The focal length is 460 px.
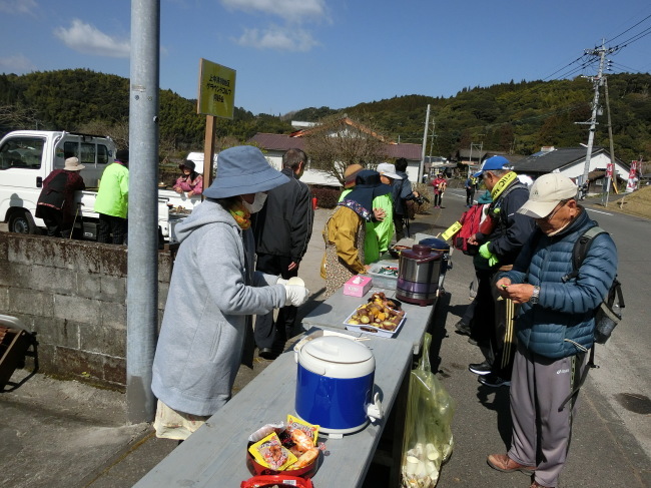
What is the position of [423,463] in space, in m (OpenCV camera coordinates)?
(0.60, 1.35, 2.82)

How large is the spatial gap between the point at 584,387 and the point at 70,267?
5044 millimetres

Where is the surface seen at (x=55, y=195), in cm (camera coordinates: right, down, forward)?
(-430, -77, 728)

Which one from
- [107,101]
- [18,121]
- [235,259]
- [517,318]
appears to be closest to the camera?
[235,259]

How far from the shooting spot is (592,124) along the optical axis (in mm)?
35844

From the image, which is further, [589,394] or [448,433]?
[589,394]

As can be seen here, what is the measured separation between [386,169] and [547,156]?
2370 inches

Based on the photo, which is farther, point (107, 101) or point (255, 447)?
point (107, 101)

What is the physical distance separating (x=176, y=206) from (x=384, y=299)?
255 inches

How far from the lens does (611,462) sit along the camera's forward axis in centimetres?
323

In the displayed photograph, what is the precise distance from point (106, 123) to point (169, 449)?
48433 millimetres

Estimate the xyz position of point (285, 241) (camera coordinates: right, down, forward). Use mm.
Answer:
(-382, -19, 4418)

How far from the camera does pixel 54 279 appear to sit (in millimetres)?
4207

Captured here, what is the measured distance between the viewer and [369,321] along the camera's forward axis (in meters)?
2.69

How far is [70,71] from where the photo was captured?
67.5 m

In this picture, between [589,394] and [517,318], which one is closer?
[517,318]

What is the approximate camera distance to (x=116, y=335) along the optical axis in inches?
161

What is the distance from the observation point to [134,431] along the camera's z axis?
10.9 ft

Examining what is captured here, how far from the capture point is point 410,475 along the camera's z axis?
2771mm

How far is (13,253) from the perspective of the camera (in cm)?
430

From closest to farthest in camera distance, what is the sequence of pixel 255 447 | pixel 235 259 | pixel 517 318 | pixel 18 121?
1. pixel 255 447
2. pixel 235 259
3. pixel 517 318
4. pixel 18 121

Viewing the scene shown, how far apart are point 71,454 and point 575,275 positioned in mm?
3444

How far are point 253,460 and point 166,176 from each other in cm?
2342
